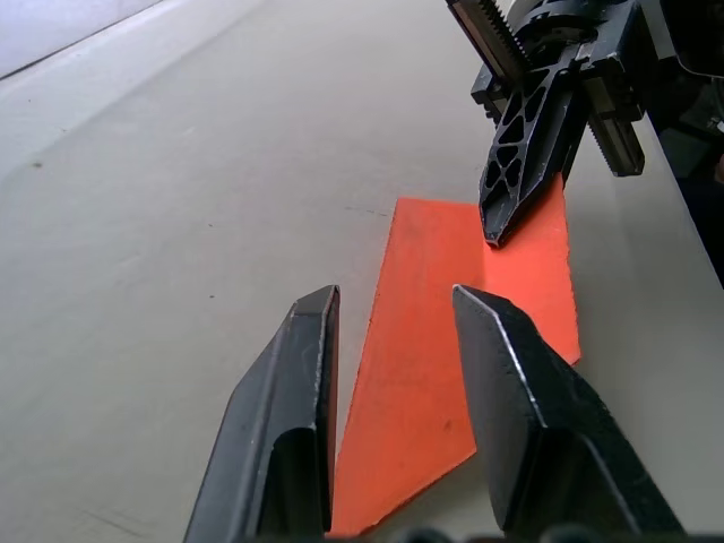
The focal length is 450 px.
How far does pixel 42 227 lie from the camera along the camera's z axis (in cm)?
17.2

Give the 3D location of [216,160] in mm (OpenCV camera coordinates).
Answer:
(-73, -55, 221)

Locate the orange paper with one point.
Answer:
(453, 338)

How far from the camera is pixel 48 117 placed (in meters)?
0.216

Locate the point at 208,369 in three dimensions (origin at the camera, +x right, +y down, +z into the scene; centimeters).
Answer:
(-5.1, 3.3, 14.7)

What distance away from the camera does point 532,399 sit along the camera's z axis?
0.062 metres

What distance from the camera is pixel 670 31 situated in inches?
6.85

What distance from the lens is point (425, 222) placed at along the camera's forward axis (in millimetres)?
214

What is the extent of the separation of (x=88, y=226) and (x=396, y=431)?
14.3 centimetres

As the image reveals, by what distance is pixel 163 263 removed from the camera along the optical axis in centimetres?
17.3

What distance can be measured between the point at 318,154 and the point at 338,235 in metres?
0.062

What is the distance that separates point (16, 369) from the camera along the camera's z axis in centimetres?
13.4

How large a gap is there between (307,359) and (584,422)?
0.132ft

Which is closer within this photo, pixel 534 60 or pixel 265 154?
pixel 534 60

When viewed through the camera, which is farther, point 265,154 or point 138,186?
point 265,154

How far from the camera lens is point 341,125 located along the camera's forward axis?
263mm

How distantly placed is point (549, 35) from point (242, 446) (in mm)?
192

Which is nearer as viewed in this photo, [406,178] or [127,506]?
[127,506]
